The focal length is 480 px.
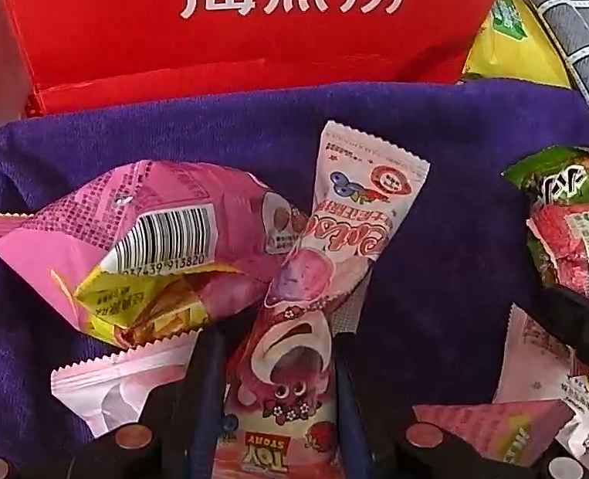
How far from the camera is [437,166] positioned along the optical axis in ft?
0.789

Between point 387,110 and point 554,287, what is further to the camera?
point 387,110

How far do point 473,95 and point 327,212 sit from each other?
0.151 m

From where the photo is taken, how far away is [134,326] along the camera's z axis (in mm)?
128

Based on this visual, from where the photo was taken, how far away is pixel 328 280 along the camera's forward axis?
12.1 centimetres

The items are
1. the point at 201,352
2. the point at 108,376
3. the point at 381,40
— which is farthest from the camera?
the point at 381,40

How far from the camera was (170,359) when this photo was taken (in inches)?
5.43

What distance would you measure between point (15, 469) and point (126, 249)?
6.0cm

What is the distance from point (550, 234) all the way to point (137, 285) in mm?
139

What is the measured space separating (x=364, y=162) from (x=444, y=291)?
3.37 inches

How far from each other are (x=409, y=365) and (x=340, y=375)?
0.302ft

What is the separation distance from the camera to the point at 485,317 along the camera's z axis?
7.97 inches

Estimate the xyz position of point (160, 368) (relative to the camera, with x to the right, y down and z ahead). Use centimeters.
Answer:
(-4.0, 3.9, 13.6)

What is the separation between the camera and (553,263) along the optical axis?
0.490 feet

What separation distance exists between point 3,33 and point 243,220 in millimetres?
164

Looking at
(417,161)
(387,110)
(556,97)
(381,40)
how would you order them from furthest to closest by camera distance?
(556,97)
(387,110)
(381,40)
(417,161)

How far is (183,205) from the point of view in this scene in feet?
0.418

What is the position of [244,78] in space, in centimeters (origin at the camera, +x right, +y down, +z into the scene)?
(-2.2, -7.2, 20.3)

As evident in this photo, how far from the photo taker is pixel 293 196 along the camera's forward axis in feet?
0.715

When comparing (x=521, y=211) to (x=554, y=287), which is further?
(x=521, y=211)

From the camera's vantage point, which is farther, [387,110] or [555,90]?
[555,90]

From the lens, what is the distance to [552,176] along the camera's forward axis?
0.680ft

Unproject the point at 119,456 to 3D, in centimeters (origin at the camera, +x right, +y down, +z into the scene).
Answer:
(-2.9, 3.6, 6.9)
